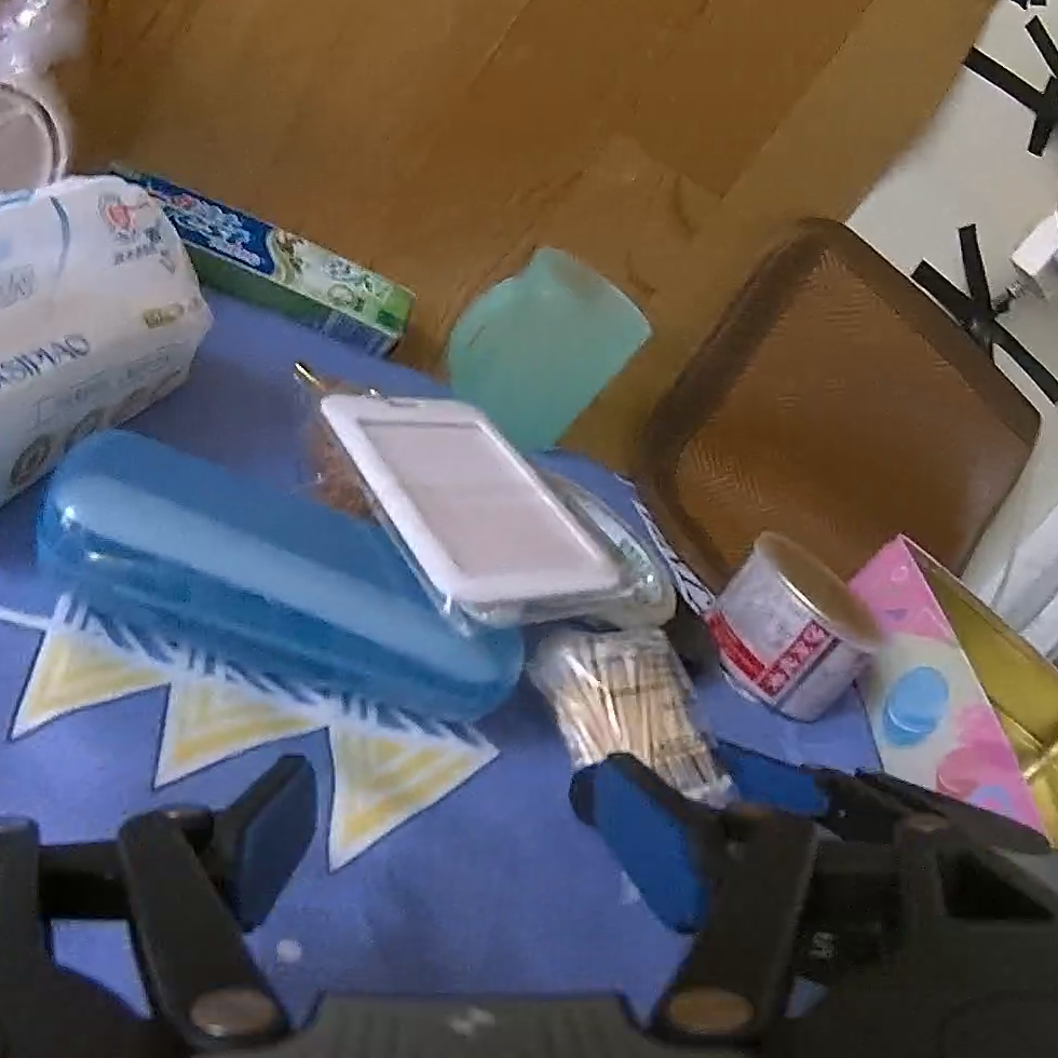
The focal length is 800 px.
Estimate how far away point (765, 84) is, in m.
0.410
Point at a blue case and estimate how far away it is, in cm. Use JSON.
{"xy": [248, 570], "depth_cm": 19.5}
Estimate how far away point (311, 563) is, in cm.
20.5
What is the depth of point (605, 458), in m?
0.543
